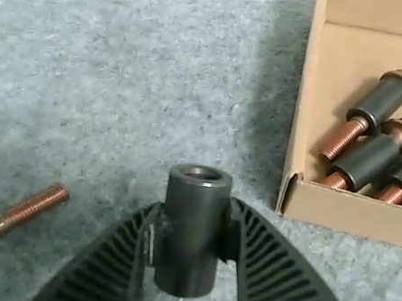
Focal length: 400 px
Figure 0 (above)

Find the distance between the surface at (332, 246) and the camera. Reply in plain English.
The z-distance from the camera to the surface at (332, 246) is 7.3 inches.

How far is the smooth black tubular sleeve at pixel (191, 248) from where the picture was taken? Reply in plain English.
Measured from the camera, the smooth black tubular sleeve at pixel (191, 248) is 4.7 inches away.

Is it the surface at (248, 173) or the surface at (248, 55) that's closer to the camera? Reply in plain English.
Of the surface at (248, 173) and the surface at (248, 55), nearest the camera position is the surface at (248, 173).

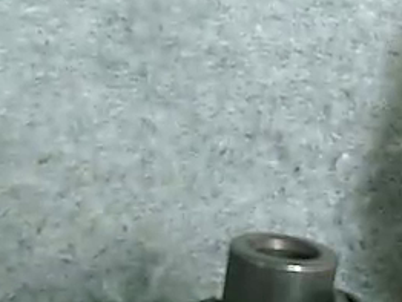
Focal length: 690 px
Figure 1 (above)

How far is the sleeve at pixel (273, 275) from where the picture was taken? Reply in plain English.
The camera sees the sleeve at pixel (273, 275) at a depth of 4.6 inches.

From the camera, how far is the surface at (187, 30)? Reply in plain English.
From the lens, the surface at (187, 30) is about 10.5 inches away.

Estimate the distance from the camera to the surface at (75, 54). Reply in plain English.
In this image, the depth of the surface at (75, 54) is roughly 10.1 inches.

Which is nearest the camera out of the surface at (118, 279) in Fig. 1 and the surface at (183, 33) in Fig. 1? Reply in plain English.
From the camera's viewpoint, the closer of the surface at (118, 279) in Fig. 1 and the surface at (183, 33) in Fig. 1 is the surface at (118, 279) in Fig. 1.

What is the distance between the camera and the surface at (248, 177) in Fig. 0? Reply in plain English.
Relative to the camera, the surface at (248, 177) in Fig. 0 sits at a depth of 8.0 inches.

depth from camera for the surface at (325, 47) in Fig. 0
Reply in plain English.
Along the camera's viewing axis, the surface at (325, 47) in Fig. 0 is 10.1 inches out.

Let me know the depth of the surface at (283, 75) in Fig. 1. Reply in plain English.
In camera coordinates, the surface at (283, 75) in Fig. 1 has a depth of 9.9 inches.

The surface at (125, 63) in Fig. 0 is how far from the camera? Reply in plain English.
The camera is separated from the surface at (125, 63) in Fig. 0 by 9.7 inches.

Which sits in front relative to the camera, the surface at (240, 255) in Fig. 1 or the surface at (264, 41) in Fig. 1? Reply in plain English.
Of the surface at (240, 255) in Fig. 1 and the surface at (264, 41) in Fig. 1, the shallower in depth is the surface at (240, 255) in Fig. 1.

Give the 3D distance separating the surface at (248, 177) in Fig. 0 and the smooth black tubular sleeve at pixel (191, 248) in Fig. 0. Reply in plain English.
Taking depth into account, the surface at (248, 177) in Fig. 0 and the smooth black tubular sleeve at pixel (191, 248) in Fig. 0 are 3.5 inches apart.

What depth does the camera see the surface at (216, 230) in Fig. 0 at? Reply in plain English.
The surface at (216, 230) in Fig. 0 is at a depth of 4.8 inches.

